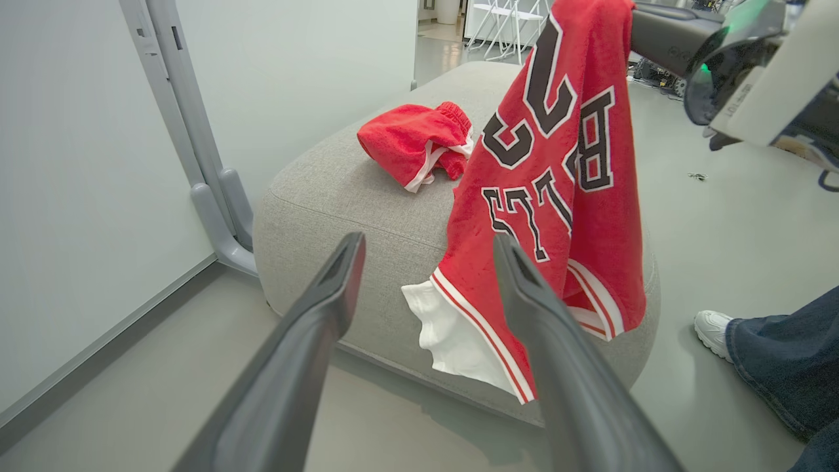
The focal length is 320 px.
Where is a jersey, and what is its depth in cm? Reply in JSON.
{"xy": [558, 196], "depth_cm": 21.6}
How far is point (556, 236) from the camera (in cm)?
22.4
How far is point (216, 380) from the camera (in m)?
0.541
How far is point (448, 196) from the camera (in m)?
0.405
